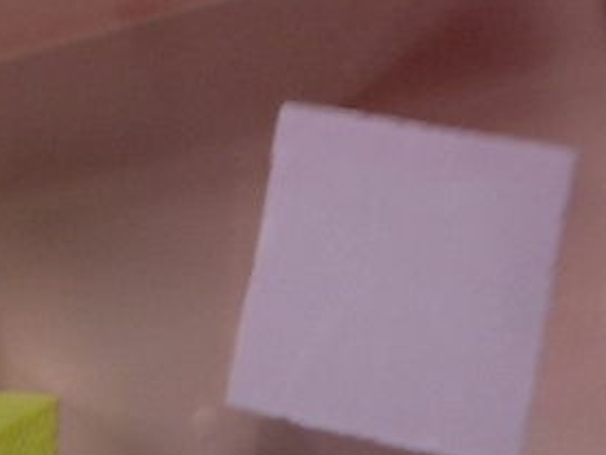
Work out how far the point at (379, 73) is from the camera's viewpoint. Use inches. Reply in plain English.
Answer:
Looking through the camera, the point at (379, 73) is about 10.9 in away.
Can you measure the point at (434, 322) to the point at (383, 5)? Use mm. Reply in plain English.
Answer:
Going straight from the point at (434, 322) to the point at (383, 5) covers 101 mm.
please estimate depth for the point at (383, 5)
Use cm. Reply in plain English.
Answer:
Relative to the camera, the point at (383, 5) sits at a depth of 27.6 cm.
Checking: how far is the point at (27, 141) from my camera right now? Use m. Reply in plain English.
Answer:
From the lens, the point at (27, 141) is about 0.291 m away.
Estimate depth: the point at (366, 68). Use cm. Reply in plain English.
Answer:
The camera is separated from the point at (366, 68) by 27.7 cm.
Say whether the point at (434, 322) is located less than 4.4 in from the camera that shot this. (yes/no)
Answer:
no
